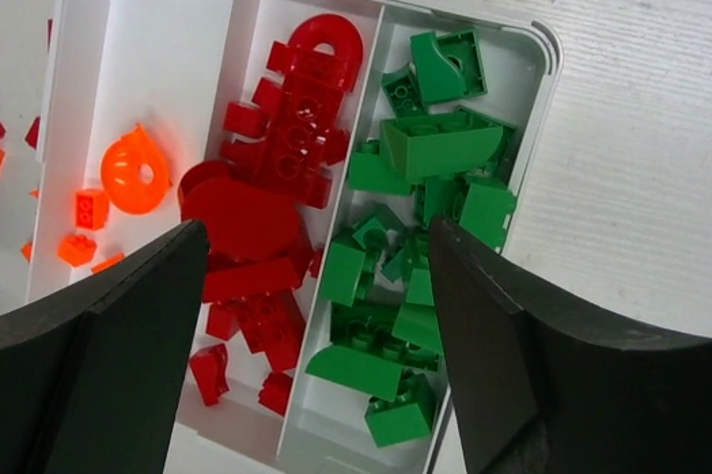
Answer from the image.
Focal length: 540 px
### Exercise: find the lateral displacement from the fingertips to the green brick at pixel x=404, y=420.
Right by 4 centimetres.

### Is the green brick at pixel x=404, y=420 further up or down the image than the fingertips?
Down.

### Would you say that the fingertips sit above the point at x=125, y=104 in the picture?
No.

